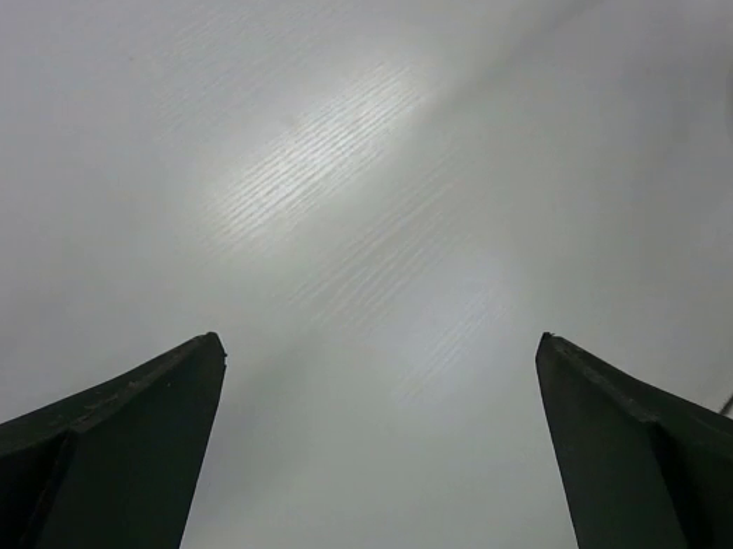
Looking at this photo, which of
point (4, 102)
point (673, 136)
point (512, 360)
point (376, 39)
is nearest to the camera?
point (4, 102)

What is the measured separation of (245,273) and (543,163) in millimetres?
221

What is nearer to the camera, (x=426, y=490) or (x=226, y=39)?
(x=226, y=39)

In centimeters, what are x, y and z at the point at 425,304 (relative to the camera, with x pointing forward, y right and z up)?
(35.9, 3.9, -2.0)

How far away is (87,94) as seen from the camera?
0.971 ft

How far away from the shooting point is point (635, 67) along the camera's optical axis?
0.414 m

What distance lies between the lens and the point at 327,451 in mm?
340

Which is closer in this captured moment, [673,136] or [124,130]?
[124,130]

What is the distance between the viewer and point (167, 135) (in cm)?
30.8

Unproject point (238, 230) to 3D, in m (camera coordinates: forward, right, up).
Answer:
(0.321, -0.073, 0.025)

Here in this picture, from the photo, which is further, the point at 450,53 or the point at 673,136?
the point at 673,136

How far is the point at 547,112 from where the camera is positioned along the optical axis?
0.388m

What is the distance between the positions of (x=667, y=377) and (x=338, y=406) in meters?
0.277

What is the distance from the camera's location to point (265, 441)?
328 millimetres

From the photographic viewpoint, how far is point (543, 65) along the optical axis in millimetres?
386

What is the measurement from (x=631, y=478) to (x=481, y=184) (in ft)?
0.991

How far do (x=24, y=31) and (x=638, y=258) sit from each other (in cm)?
42.1

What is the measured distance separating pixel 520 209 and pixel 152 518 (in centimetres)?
32.4

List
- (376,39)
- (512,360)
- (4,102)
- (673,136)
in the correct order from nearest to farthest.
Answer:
(4,102), (376,39), (512,360), (673,136)

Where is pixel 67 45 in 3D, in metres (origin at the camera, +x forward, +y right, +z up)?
(0.293, -0.153, 0.118)

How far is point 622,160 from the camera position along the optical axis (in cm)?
41.1

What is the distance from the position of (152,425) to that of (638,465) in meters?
0.090

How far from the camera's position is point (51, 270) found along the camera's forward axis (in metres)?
0.292
